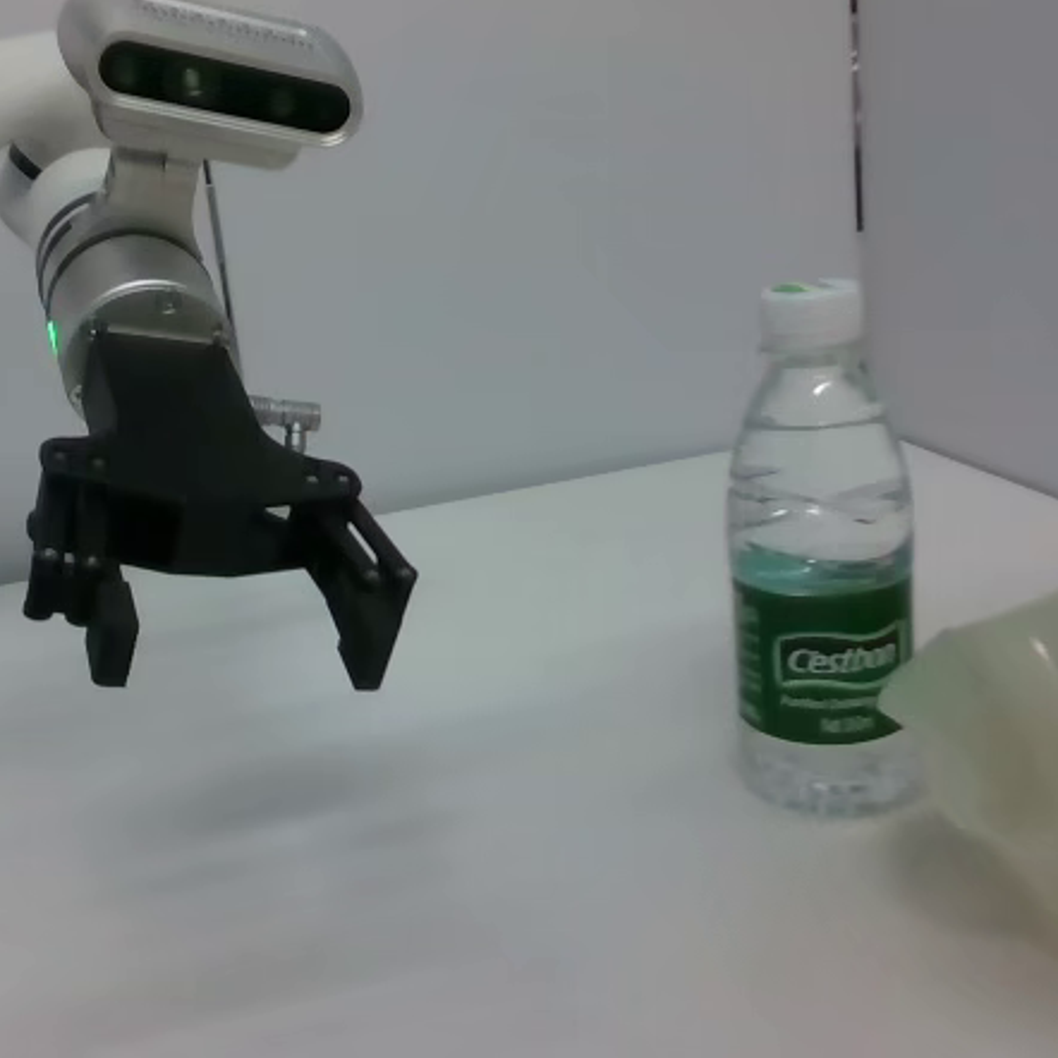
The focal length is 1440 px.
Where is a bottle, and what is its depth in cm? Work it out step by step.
Location: (817, 470)
Endpoints: (814, 286), (827, 815)
Apparent size = √((827 − 814)² + (815 − 286)²) = 529 px
True size ≈ 17.9 cm
Depth = focal length × true size ÷ apparent size = 1440 × 17.9 ÷ 529 = 48.7 cm
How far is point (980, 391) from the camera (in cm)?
84.0
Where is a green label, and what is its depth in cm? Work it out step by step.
Location: (817, 652)
Endpoints: (739, 663), (904, 661)
Apparent size = √((904 − 739)² + (663 − 661)²) = 165 px
True size ≈ 5.3 cm
Depth = focal length × true size ÷ apparent size = 1440 × 5.3 ÷ 165 = 46.3 cm
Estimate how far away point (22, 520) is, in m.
0.863
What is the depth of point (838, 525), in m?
0.470
